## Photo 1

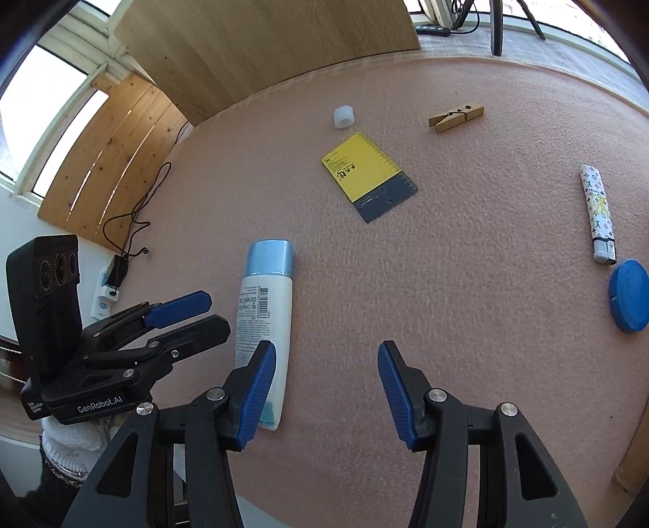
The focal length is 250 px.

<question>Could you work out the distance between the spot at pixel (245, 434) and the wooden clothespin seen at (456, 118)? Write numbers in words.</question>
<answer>two hundred fifty-four millimetres</answer>
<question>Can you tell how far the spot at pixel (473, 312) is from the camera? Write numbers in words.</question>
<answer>one hundred thirty-three millimetres</answer>
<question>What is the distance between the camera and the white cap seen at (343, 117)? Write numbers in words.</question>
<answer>two hundred nineteen millimetres</answer>
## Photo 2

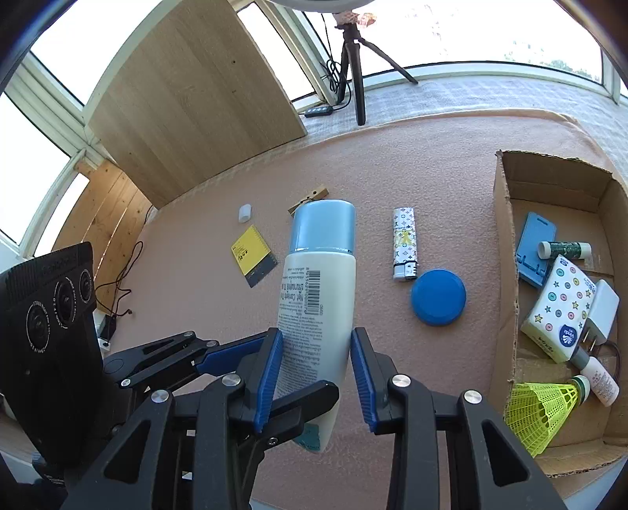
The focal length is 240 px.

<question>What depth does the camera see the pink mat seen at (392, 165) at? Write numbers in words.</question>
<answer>two hundred eighty-seven millimetres</answer>
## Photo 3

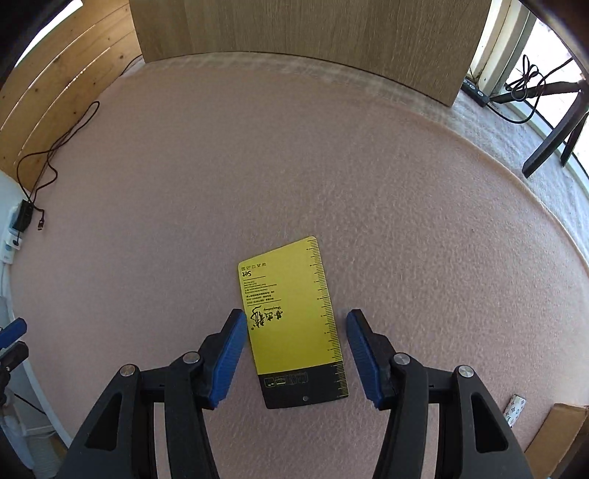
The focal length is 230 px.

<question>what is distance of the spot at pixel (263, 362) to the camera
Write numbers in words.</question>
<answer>one hundred twenty-one millimetres</answer>
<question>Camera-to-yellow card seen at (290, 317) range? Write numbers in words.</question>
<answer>one hundred twenty-seven millimetres</answer>
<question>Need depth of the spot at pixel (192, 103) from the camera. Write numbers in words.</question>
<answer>one hundred ninety-one millimetres</answer>
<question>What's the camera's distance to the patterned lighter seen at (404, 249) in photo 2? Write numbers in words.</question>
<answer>two hundred twenty-one millimetres</answer>
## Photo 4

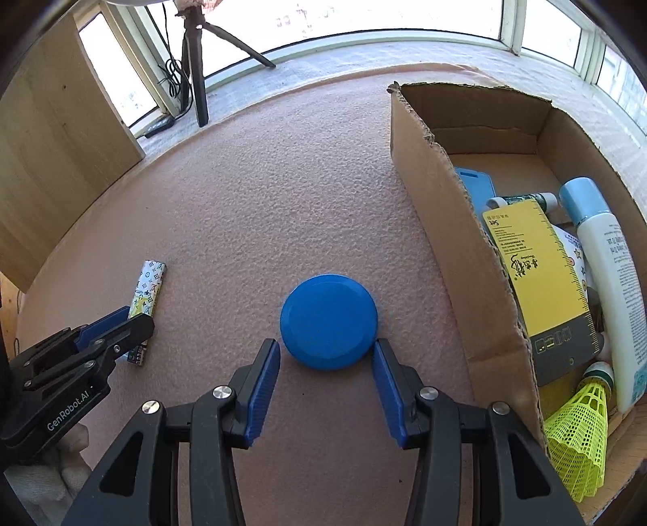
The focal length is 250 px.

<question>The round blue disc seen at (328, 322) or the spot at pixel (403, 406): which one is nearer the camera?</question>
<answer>the spot at pixel (403, 406)</answer>
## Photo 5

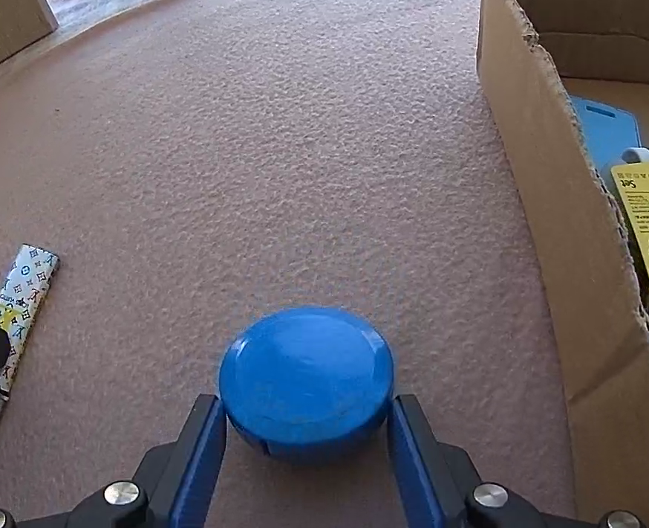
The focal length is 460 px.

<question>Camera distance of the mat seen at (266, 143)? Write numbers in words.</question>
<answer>one hundred ninety-five millimetres</answer>
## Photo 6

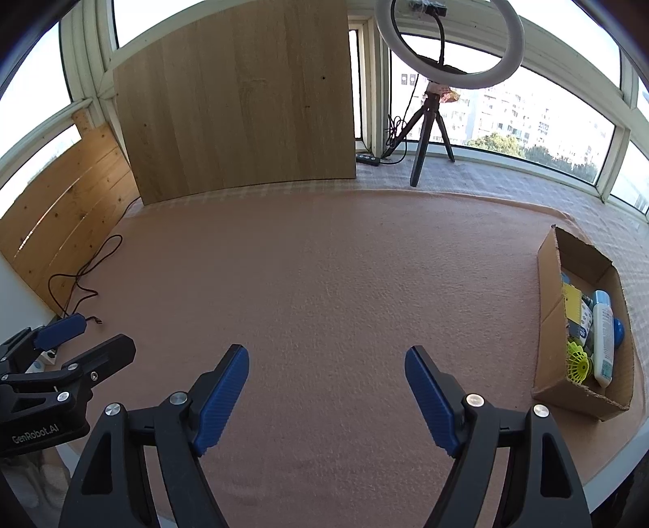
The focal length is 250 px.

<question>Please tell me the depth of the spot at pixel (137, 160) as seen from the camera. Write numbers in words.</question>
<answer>four hundred thirty-seven millimetres</answer>
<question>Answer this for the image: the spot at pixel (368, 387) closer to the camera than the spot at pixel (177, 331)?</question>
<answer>yes</answer>
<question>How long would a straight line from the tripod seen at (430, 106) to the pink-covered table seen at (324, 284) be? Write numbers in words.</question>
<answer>four hundred eight millimetres</answer>
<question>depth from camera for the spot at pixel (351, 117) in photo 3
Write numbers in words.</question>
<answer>one hundred sixty-five millimetres</answer>
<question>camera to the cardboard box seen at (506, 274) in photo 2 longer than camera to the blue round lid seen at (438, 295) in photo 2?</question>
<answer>no</answer>
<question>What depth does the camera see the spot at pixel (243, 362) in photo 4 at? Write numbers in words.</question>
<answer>one hundred thirty-four millimetres</answer>
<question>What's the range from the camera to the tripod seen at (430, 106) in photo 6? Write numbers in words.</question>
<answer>three hundred seventy-one millimetres</answer>
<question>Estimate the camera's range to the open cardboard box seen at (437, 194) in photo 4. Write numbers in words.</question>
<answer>one hundred three millimetres</answer>
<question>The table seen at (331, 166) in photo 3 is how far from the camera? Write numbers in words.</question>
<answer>one hundred fifty-three millimetres</answer>
